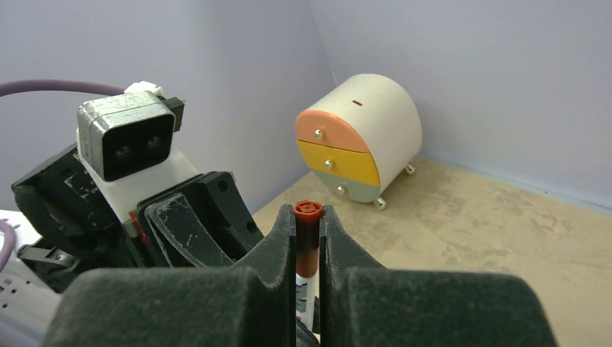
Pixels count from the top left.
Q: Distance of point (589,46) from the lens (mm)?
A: ~414 millimetres
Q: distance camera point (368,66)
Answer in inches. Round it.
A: ~31 inches
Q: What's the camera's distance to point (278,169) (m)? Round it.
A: ~0.93 metres
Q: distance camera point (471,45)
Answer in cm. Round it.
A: ~54 centimetres
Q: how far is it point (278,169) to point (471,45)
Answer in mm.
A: ~584 millimetres
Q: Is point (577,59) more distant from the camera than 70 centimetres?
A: nope
